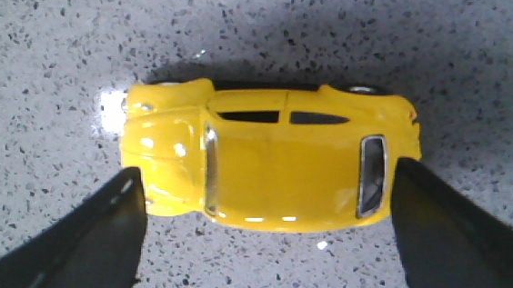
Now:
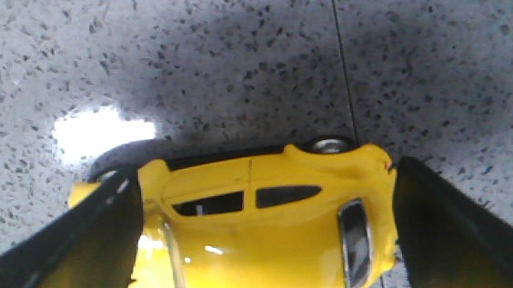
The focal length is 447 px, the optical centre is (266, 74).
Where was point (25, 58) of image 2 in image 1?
out of view
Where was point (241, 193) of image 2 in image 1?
moved
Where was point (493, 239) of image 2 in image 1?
on the gripper
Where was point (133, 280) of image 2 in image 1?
moved
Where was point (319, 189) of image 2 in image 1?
moved
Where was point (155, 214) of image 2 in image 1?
moved
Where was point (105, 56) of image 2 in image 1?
out of view
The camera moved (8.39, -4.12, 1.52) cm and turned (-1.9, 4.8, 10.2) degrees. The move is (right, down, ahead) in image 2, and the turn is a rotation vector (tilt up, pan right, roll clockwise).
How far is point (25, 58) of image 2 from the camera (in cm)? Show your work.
In image 1: out of view, so can't triangulate
Depth ≈ 14.4 cm
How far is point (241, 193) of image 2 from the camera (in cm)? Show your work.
In image 1: it moved, so can't triangulate
Depth ≈ 11.8 cm
